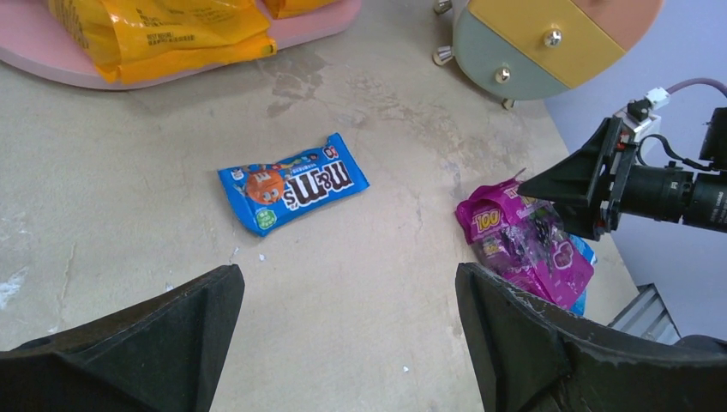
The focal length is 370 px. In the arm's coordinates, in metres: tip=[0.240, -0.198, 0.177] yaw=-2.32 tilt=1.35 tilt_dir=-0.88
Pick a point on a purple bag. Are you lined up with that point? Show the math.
Purple bag: pixel (511, 223)
Spot straight below the gripper: (242, 331)
Gap right in the image ~ 0.260 m
Gap up in the image ~ 0.130 m
Image right, in the arm's axes = (cos(yaw), sin(yaw)) = (cos(-2.32), sin(-2.32)) = (-0.681, -0.732)
Image up, in the arm's axes = (-sin(yaw), cos(yaw)) = (0.732, -0.681)
Move = gap right * image right + gap up * image up = 0.260 * (-0.681, -0.732) + 0.130 * (0.732, -0.681) = (-0.082, -0.279) m
Goal = tip + move = (0.240, -0.198) + (-0.082, -0.279) = (0.158, -0.477) m
Distance to move = sqrt((-0.082)**2 + (-0.279)**2) = 0.291 m
Lined up (within 0.02 m)? 0.291 >= 0.02, so no
